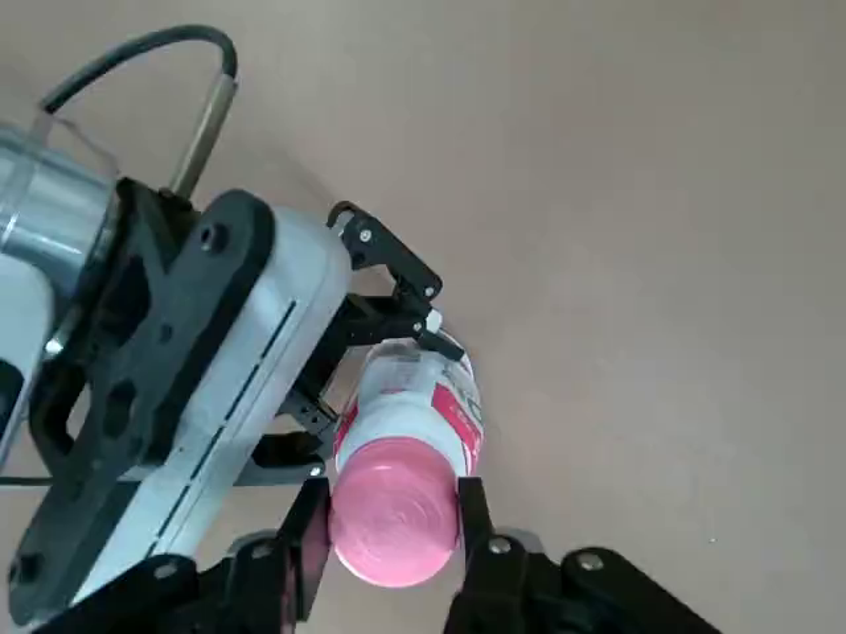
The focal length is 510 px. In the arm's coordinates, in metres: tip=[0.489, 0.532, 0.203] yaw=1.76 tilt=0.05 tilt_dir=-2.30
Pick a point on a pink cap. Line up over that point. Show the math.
Pink cap: pixel (391, 509)
Going straight down, the gripper lands at: (396, 498)
Gap right in the image ≈ -0.001 m
Gap up in the image ≈ 0.002 m
Image right, in the arm's axes = (cos(yaw), sin(yaw)) = (cos(1.76), sin(1.76)) = (-0.188, 0.982)
Image up, in the arm's axes = (-sin(yaw), cos(yaw)) = (-0.982, -0.188)
Move = gap right * image right + gap up * image up = -0.001 * (-0.188, 0.982) + 0.002 * (-0.982, -0.188) = (-0.002, -0.001) m
Goal = tip + move = (0.489, 0.532) + (-0.002, -0.001) = (0.487, 0.531) m
Distance to move = sqrt((-0.002)^2 + (-0.001)^2) = 0.002 m
Lined up before moving (within 0.02 m)? 0.002 < 0.02, so yes
